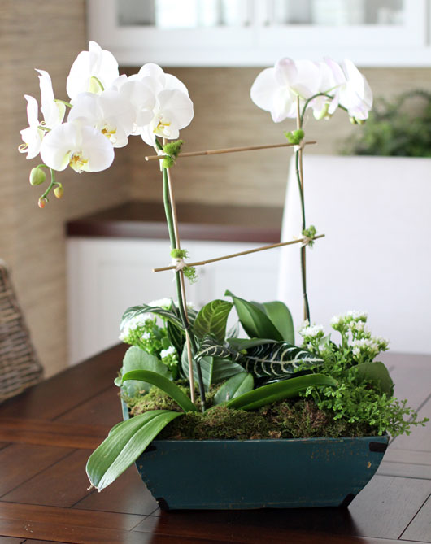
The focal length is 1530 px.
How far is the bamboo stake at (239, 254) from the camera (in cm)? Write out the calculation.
Edge pixels: (155, 272), (323, 237)
True span ≈ 21.8 cm
Apparent span = √((323 - 155)² + (272 - 237)²) = 172 px
Depth = focal length · true span / apparent span = 1530 · 21.8 / 172 = 193.9 cm
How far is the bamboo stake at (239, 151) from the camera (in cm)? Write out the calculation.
Edge pixels: (144, 158), (316, 142)
True span ≈ 22.0 cm
Apparent span = √((316 - 144)² + (158 - 142)²) = 173 px
Depth = focal length · true span / apparent span = 1530 · 22.0 / 173 = 194.6 cm
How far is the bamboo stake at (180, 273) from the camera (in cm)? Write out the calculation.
Edge pixels: (165, 139), (193, 403)
True span ≈ 33.9 cm
Apparent span = √((193 - 165)² + (403 - 139)²) = 265 px
Depth = focal length · true span / apparent span = 1530 · 33.9 / 265 = 195.7 cm
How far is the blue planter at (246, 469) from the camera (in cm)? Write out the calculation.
Edge pixels: (136, 469), (380, 465)
True span ≈ 30.5 cm
Apparent span = √((380 - 136)² + (469 - 465)²) = 244 px
Depth = focal length · true span / apparent span = 1530 · 30.5 / 244 = 191.2 cm
